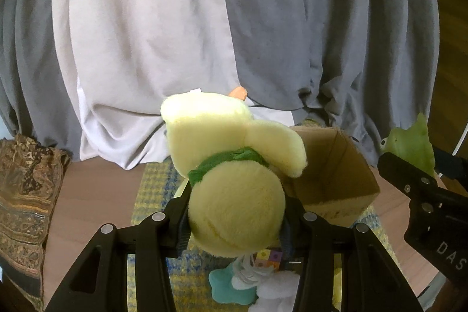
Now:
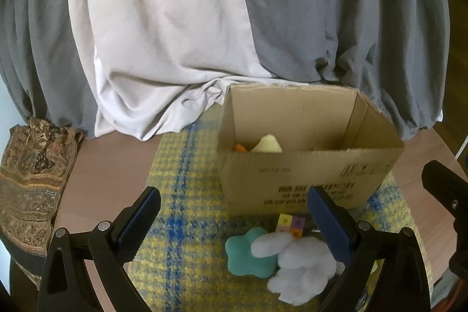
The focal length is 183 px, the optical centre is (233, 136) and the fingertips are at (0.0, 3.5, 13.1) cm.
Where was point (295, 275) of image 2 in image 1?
[272, 304]
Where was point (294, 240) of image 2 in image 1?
[271, 274]
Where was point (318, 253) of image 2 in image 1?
[293, 286]
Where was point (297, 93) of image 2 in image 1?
[277, 133]
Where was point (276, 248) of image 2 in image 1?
[255, 280]
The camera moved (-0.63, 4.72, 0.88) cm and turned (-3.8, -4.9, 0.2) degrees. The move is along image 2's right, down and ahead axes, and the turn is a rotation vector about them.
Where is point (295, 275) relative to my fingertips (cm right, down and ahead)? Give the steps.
Match in image 1: (272, 304)
Lens distortion: too large to triangulate
Estimated depth ≈ 15.0 cm
Right of the camera ≈ 7.0 cm
Down from the camera ≈ 15.6 cm
Offset = (right, down, depth) - fingertips = (7.0, 15.6, 15.0) - (0.0, 3.5, 13.1) = (7.0, 12.1, 1.9) cm
Is that point where the fingertips would close? no
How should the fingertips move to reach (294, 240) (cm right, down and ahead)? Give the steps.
Match in image 1: (271, 274)
Lens distortion: too large to triangulate
Estimated depth ≈ 19.3 cm
Right of the camera ≈ 7.7 cm
Down from the camera ≈ 13.1 cm
Offset = (right, down, depth) - fingertips = (7.7, 13.1, 19.3) - (0.0, 3.5, 13.1) = (7.7, 9.6, 6.2) cm
Is that point where the fingertips would close? no
